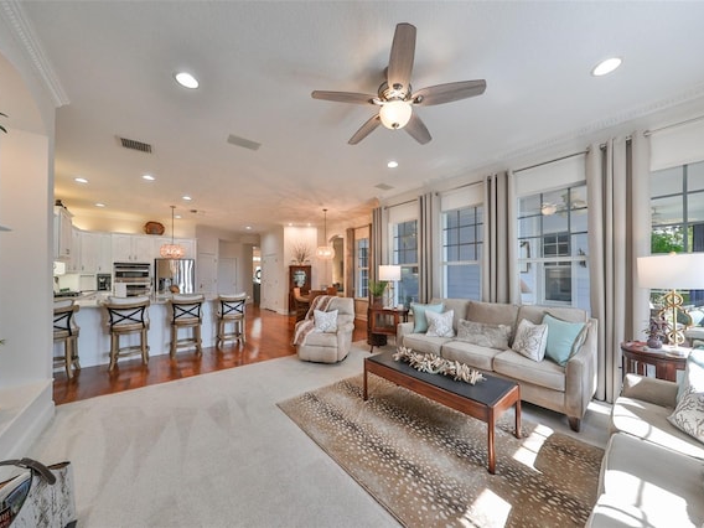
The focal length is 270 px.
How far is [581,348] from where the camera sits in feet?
8.46

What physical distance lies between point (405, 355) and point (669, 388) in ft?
6.28

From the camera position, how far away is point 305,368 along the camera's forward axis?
3869 millimetres

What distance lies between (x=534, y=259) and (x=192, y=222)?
8599 mm

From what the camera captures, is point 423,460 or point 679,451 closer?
point 679,451

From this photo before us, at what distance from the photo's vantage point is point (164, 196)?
5.60 m

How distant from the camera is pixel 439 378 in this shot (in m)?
2.35

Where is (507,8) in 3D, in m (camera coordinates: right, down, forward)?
(0.94, -1.55, 1.62)

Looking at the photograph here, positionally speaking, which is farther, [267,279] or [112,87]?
[267,279]

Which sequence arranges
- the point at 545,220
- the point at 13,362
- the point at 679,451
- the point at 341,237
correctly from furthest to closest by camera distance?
the point at 341,237 > the point at 545,220 > the point at 13,362 > the point at 679,451

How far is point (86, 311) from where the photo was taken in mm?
3988

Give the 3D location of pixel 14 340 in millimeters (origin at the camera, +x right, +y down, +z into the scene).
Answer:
(-2861, 647, 2380)

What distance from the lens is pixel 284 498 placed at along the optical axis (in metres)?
1.68

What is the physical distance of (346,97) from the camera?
2.01 metres

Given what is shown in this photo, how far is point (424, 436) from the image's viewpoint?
7.38 ft

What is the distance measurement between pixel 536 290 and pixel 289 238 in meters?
6.70

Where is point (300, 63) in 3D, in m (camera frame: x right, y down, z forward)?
(-0.39, -1.53, 2.08)

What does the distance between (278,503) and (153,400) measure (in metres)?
2.06

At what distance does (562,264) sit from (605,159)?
1287 millimetres

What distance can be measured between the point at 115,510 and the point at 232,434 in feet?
2.62

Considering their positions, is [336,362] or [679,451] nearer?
[679,451]

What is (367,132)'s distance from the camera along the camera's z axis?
8.15ft

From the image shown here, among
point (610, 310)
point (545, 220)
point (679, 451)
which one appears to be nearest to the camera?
point (679, 451)
